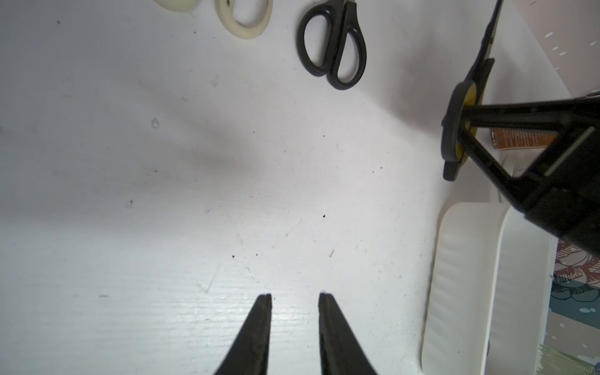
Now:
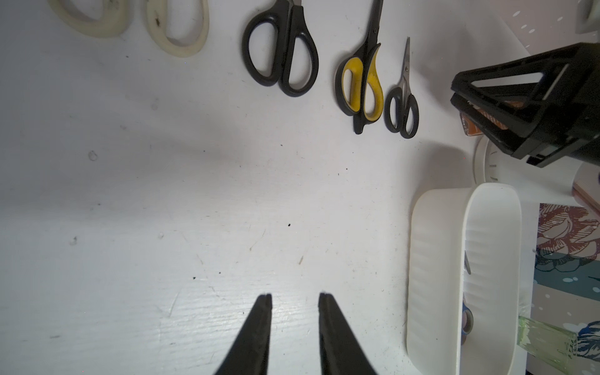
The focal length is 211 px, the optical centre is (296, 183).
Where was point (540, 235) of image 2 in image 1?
[557, 261]
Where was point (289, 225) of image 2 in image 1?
[324, 216]
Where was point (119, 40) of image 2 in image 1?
[190, 16]
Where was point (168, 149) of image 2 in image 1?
[222, 126]
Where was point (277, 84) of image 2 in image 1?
[325, 76]
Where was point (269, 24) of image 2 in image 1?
[323, 17]
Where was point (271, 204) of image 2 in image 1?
[309, 194]
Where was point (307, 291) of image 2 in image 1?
[335, 285]
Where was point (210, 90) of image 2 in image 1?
[265, 74]
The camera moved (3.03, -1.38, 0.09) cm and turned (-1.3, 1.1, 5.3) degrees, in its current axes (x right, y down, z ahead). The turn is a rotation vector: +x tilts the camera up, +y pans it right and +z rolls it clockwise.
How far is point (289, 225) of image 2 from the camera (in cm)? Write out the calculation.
In image 1: (324, 216)
Lens distortion: small
Without the rotation = (324, 216) rotated by (1.3, -1.1, -5.3) degrees = (323, 209)
Parallax in x = 323 - 289 = 34 px
Pixels from centre = 323 - 296 = 27 px
Depth = (focal length * move right - pixels from centre * move ahead) / parallax = (211 * 3.03 - 27 * 0.09) / 34 = (639.33 - 2.43) / 34 = 636.9 / 34 = 18.7 cm
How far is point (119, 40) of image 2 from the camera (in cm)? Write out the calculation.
In image 1: (190, 16)
Lens distortion: small, but non-square pixels can throw off triangulation
Estimated depth ~ 13.2 cm
